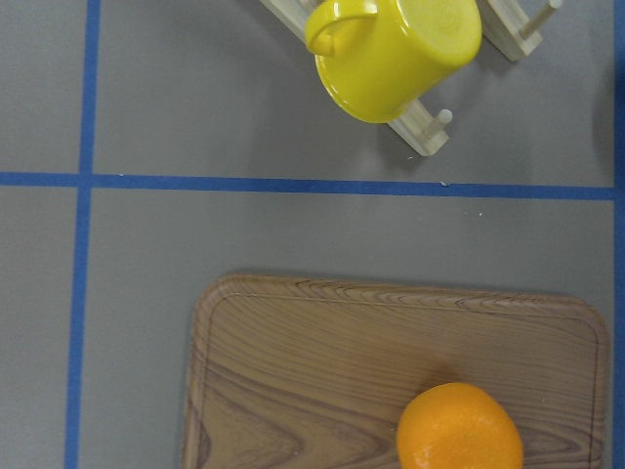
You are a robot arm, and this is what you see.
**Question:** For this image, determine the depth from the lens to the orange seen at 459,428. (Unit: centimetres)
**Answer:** 27.6 cm

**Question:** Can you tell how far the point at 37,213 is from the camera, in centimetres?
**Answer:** 33.3 cm

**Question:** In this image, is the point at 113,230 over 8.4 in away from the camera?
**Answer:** yes

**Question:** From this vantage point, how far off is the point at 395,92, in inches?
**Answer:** 10.1 in

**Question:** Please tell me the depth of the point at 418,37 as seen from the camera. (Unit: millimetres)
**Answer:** 226 mm

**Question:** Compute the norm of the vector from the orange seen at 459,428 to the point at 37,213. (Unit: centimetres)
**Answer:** 32.6 cm

